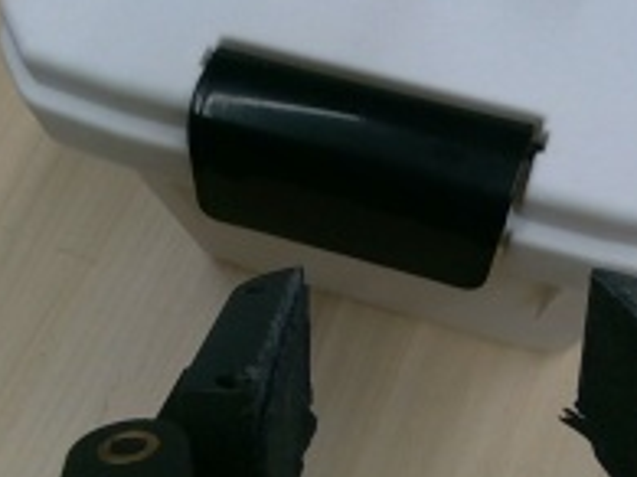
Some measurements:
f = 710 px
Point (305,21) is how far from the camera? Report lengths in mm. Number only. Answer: 153
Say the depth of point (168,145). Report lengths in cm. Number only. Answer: 15.8
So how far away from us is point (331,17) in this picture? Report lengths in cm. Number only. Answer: 15.2
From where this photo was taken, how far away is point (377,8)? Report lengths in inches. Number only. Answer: 6.0
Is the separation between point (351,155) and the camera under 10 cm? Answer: Nope.
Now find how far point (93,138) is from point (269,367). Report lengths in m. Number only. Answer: 0.105
